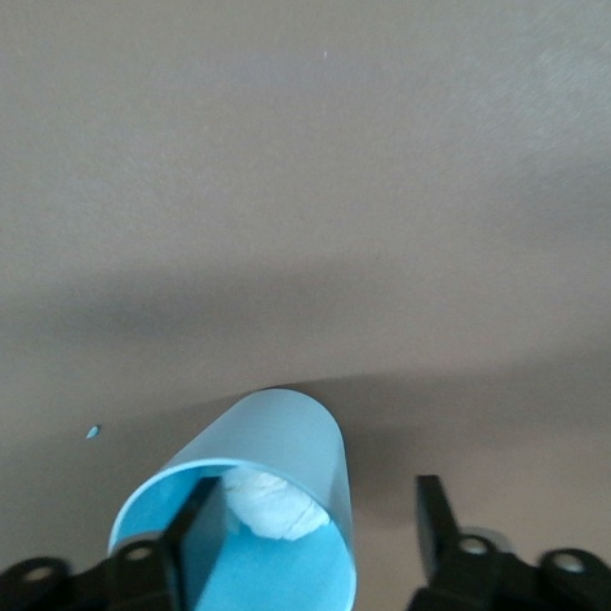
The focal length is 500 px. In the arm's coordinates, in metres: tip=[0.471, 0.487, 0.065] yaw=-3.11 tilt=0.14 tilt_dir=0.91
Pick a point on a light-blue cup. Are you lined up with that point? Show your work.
Light-blue cup: at (279, 433)
Where the gripper would land: (332, 443)
Gap right in the image ≈ -0.013 m
Gap up in the image ≈ 0.019 m
Image right, in the arm's axes = (cos(yaw), sin(yaw)) = (cos(-3.11), sin(-3.11)) = (-1.000, -0.032)
Image up, in the arm's axes = (-sin(yaw), cos(yaw)) = (0.032, -1.000)
Move = gap right · image right + gap up · image up = -0.013 · (-1.000, -0.032) + 0.019 · (0.032, -1.000) = (0.014, -0.019) m
Goal = tip + move = (0.471, 0.487) + (0.014, -0.019) = (0.485, 0.468) m
Length of the move = √(0.014² + (-0.019)²) = 0.024 m
Lined up (within 0.02 m)? 0.024 ≥ 0.02, so no
